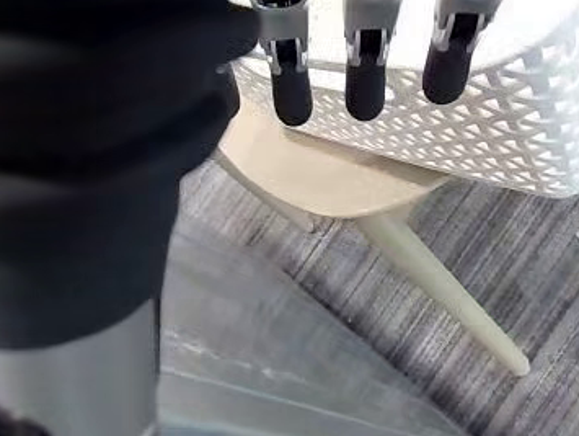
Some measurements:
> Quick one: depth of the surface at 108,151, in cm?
I'd estimate 5.5 centimeters.
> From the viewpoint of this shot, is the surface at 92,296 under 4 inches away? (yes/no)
yes
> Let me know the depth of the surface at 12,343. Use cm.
6.3 centimeters or so.
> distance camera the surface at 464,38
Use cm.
Maybe 14.3 centimeters.
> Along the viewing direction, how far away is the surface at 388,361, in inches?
28.8 inches.
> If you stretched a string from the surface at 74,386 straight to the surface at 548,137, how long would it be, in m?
Roughly 0.208 meters in a straight line.
